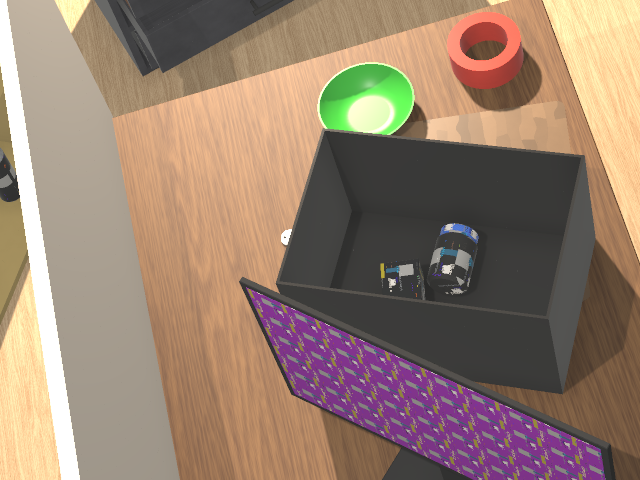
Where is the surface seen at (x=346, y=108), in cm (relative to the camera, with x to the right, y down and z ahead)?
(4.2, -20.9, 292.5)

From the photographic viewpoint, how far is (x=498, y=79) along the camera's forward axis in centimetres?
287.9

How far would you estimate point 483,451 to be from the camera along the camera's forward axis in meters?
2.323

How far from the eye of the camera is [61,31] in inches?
108.38

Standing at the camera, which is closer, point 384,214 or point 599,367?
point 599,367

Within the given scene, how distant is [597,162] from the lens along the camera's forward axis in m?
2.785

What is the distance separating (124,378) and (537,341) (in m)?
0.555

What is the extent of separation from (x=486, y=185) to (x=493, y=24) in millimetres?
360

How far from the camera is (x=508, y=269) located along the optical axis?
2714 millimetres

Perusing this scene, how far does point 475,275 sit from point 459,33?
16.54 inches

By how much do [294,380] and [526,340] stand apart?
31.9cm

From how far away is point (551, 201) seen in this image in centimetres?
265.1

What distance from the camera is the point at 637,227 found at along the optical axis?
3430mm

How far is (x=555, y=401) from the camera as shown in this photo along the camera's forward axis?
2.591 metres

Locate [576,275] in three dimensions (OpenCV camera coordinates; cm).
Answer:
(36.1, 5.0, 258.7)

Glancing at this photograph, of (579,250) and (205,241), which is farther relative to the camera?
(205,241)

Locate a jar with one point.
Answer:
(453, 259)

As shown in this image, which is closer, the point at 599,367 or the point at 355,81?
the point at 599,367
